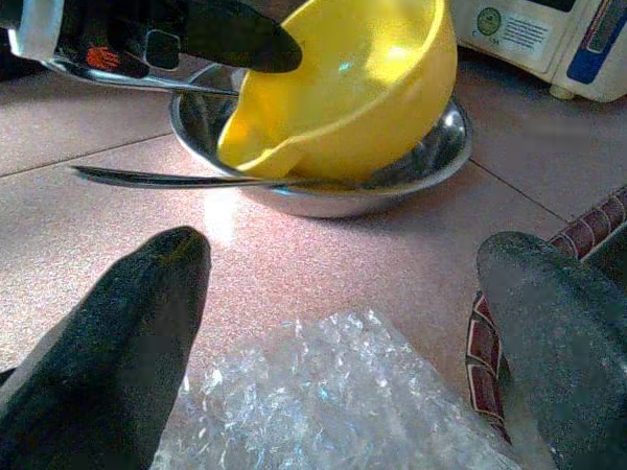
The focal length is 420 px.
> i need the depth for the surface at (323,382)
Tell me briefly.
11.3 cm or so.
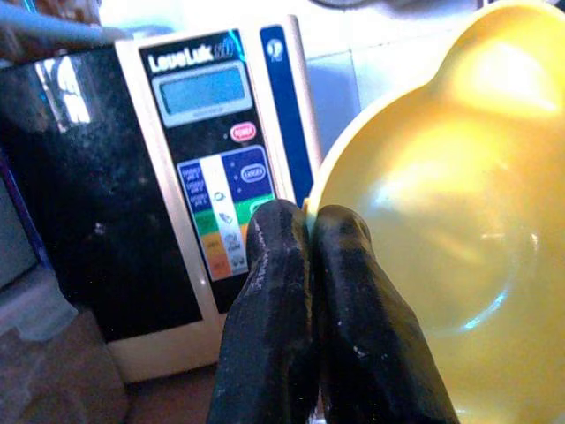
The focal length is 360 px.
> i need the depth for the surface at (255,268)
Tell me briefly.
7.1 cm or so.
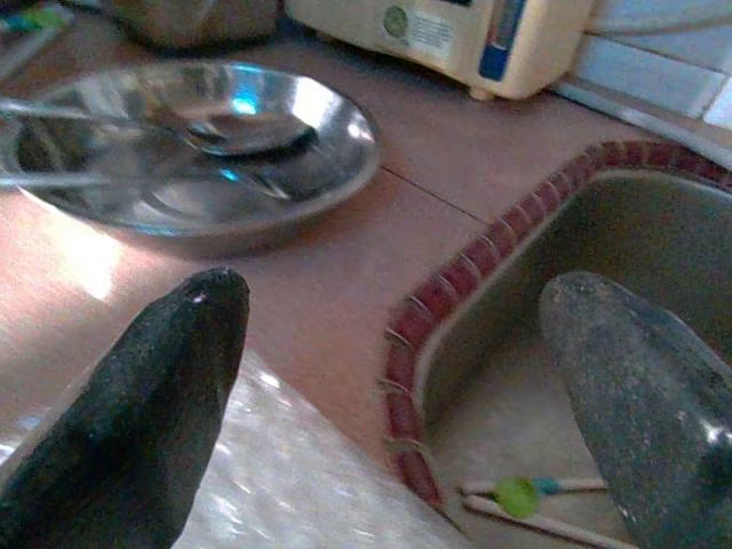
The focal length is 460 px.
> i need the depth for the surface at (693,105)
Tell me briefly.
35.2 cm or so.
